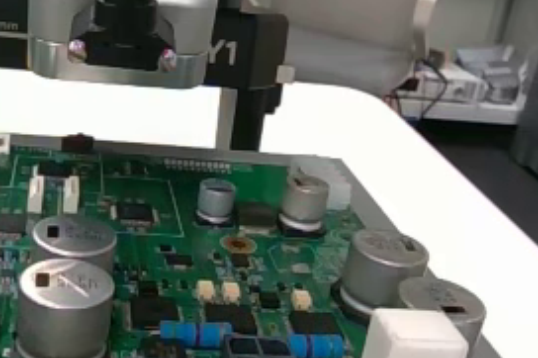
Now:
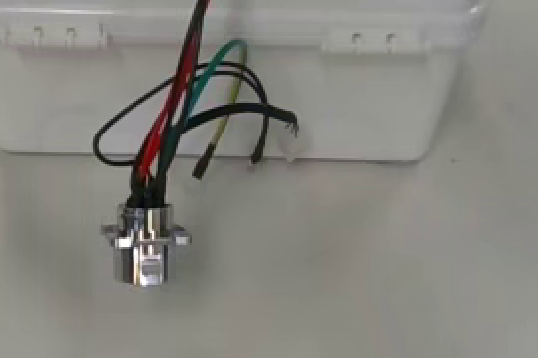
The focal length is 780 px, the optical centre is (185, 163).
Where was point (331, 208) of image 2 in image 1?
out of view
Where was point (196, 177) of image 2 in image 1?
out of view
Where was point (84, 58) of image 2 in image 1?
out of view
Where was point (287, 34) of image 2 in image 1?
out of view
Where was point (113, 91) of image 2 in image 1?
out of view
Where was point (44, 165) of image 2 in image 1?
out of view
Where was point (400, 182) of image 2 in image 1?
out of view
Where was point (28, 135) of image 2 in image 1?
out of view
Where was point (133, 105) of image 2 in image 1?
out of view
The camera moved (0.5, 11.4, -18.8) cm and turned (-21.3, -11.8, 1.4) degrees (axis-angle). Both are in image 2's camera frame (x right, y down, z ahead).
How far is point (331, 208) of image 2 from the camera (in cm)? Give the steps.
In image 1: out of view, so can't triangulate
Estimated depth ≈ 39.6 cm
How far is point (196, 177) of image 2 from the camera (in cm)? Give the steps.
In image 1: out of view, so can't triangulate
Estimated depth ≈ 40.9 cm
